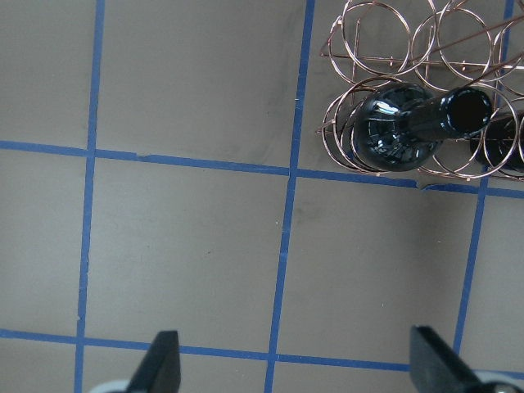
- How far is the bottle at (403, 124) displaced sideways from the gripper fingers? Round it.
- Roughly 3 in right for the bottle at (403, 124).
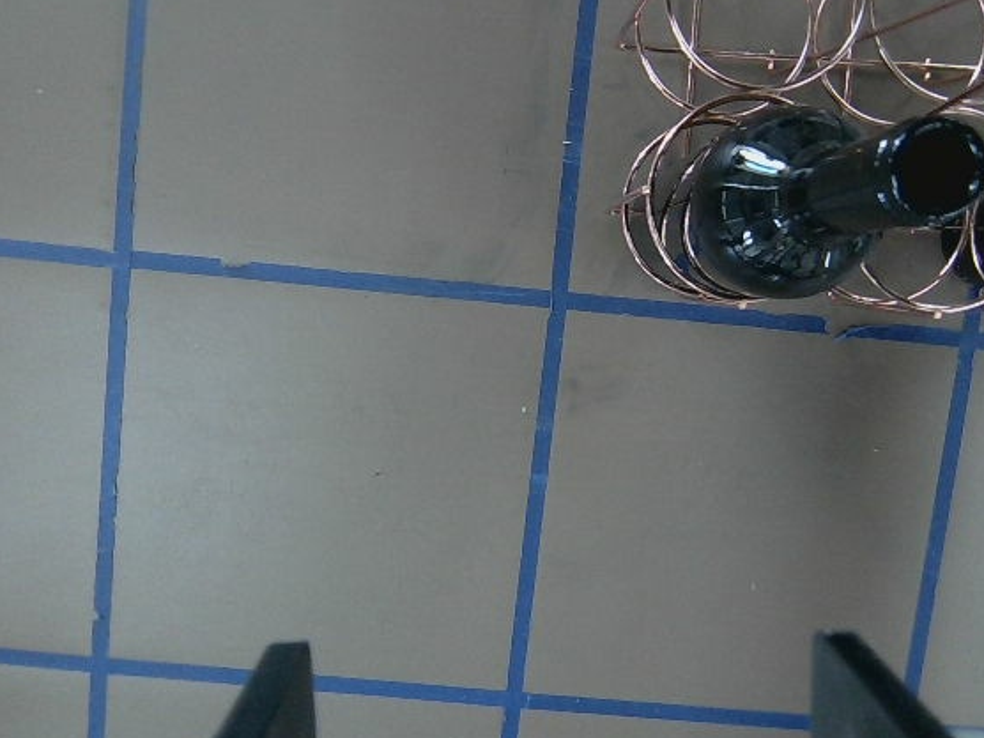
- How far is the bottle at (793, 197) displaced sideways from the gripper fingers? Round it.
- Roughly 3 in right for the bottle at (793, 197).
